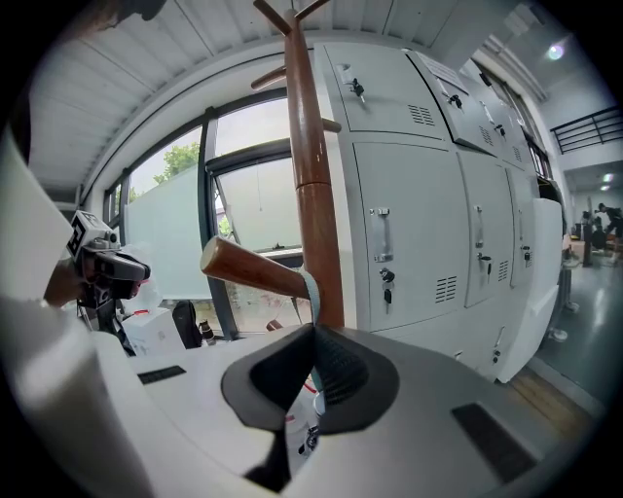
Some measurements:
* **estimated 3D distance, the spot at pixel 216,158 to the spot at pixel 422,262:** 148.6 cm
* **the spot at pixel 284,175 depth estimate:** 109.6 cm
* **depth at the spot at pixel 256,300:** 128.5 cm
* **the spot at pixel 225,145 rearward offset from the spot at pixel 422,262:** 79.7 cm
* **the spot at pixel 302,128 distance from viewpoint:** 11.5 cm
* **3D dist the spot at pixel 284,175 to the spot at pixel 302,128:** 111.7 cm
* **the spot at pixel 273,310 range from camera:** 131.8 cm
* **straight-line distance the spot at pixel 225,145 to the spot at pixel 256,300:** 148.8 cm
